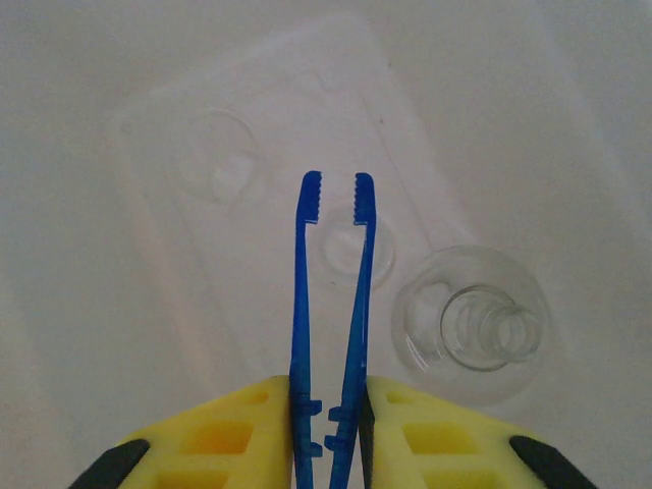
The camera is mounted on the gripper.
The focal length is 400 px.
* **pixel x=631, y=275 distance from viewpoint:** 244 millimeters
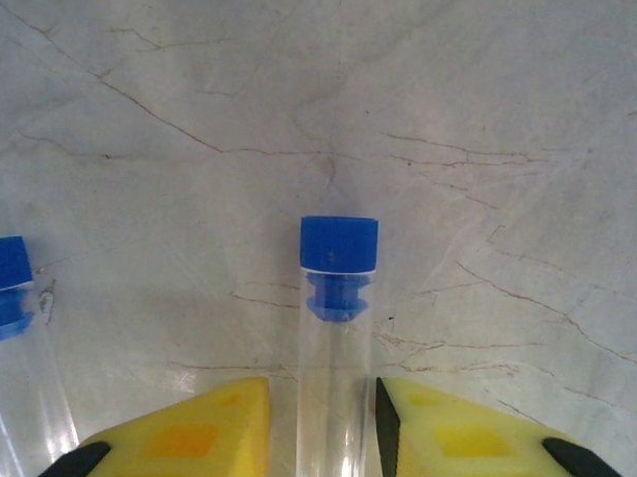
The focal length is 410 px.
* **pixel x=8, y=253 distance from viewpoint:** 84 millimeters
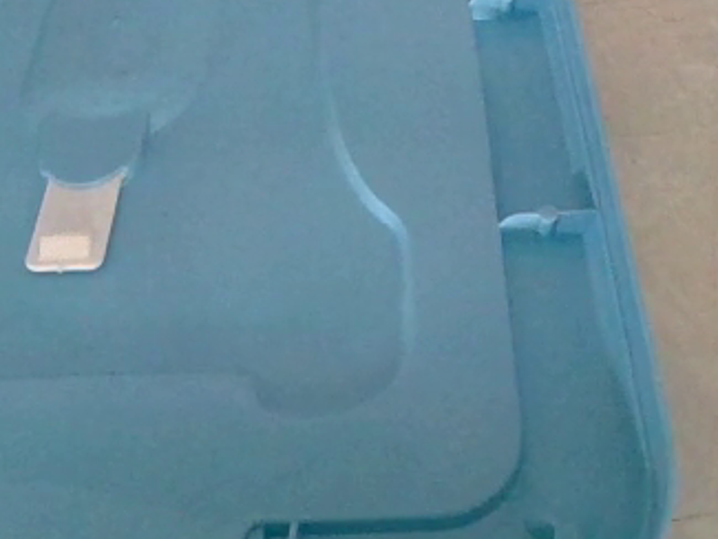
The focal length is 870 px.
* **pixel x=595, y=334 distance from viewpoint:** 177 millimeters
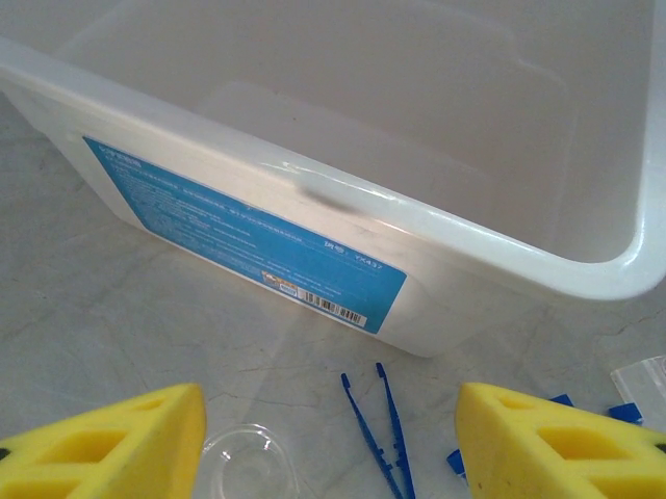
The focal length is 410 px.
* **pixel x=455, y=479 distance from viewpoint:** 244 millimeters
